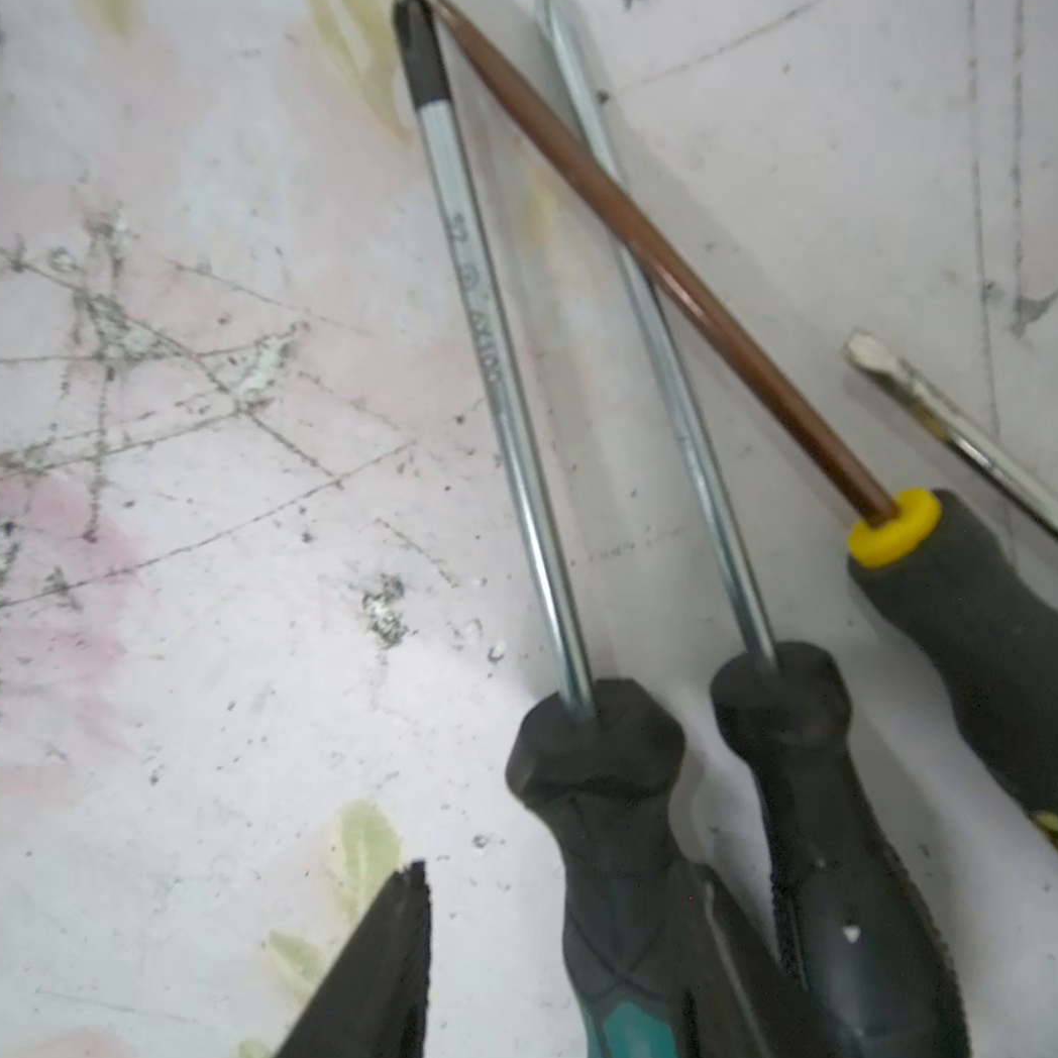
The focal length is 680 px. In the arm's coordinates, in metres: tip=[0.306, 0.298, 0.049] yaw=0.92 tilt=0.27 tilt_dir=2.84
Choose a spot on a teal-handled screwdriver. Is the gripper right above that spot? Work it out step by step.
Teal-handled screwdriver: at (594, 754)
Spot straight below the gripper: (554, 847)
Gap right in the picture ≈ 0.006 m
Gap up in the picture ≈ 0.016 m
Picture right, in the arm's axes = (cos(yaw), sin(yaw)) = (cos(0.92), sin(0.92)) = (0.606, 0.796)
Picture up, in the arm's axes = (-sin(yaw), cos(yaw)) = (-0.796, 0.606)
Move = gap right × picture right + gap up × picture up = 0.006 × (0.606, 0.796) + 0.016 × (-0.796, 0.606) = (-0.009, 0.014) m
Goal = tip + move = (0.306, 0.298) + (-0.009, 0.014) = (0.297, 0.312) m
Length of the move = √((-0.009)² + 0.014²) = 0.017 m
Lined up (within 0.02 m)? 0.017 < 0.02, so yes
